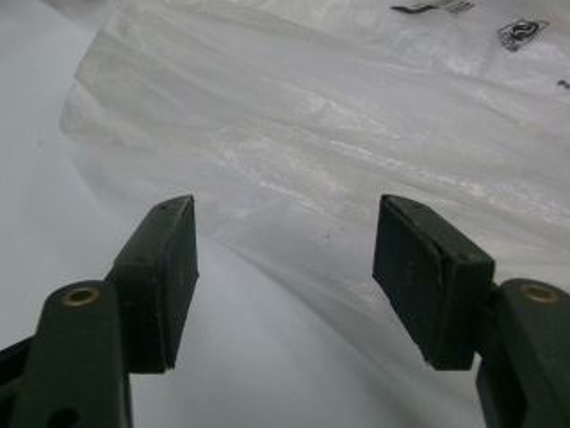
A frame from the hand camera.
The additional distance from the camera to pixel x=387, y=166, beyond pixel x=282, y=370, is 32 mm.
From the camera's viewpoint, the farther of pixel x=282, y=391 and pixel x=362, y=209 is pixel x=362, y=209.
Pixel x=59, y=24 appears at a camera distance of 274 mm.
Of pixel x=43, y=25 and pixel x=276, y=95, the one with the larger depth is pixel x=43, y=25.
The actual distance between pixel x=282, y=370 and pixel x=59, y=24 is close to 291 mm.
